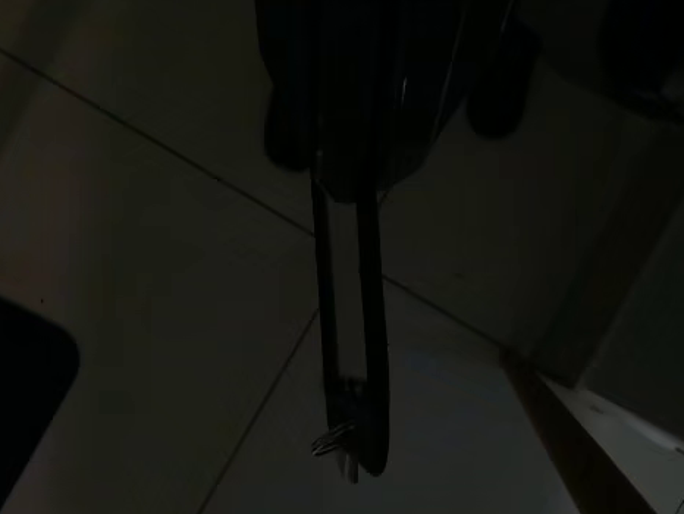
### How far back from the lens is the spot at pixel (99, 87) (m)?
0.650 metres

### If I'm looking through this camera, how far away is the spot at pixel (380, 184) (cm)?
8.9 centimetres

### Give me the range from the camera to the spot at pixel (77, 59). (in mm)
643 millimetres

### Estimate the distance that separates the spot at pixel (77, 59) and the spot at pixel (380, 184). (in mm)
665 millimetres

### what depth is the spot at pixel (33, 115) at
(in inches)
25.3 inches

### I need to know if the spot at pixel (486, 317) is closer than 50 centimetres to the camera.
Nope

